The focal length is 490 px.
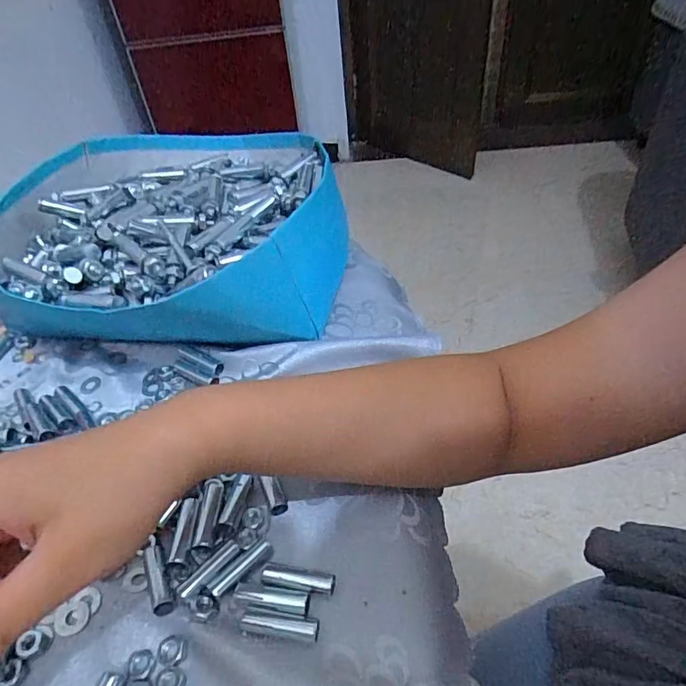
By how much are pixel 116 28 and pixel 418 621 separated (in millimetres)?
1852

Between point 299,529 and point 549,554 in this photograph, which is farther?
point 549,554

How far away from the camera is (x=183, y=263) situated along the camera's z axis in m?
0.356

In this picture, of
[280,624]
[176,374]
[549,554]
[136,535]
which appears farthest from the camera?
[549,554]

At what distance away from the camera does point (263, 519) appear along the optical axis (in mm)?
287

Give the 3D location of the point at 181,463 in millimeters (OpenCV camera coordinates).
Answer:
(-69, 52, 208)

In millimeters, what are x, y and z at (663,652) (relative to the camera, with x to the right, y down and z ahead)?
(221, 214, 320)

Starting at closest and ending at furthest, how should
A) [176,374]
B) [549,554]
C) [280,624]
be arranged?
1. [280,624]
2. [176,374]
3. [549,554]

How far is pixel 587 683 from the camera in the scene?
1.132 feet

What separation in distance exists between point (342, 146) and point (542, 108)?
984 millimetres

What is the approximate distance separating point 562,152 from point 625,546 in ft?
8.334

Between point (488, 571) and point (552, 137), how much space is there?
2307 millimetres

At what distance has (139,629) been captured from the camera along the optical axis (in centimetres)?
24.5

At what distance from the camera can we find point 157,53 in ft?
5.761

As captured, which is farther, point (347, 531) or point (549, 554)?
point (549, 554)

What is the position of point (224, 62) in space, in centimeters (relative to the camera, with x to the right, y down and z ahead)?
(-42.3, -99.6, 189.0)

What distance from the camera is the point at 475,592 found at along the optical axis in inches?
37.48

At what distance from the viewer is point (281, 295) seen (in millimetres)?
367

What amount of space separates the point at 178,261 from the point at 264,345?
0.086 metres

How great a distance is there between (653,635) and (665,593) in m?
0.036

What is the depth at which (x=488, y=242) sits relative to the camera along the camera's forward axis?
1964 mm

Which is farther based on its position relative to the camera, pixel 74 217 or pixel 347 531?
pixel 74 217

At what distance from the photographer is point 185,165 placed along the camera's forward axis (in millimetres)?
533
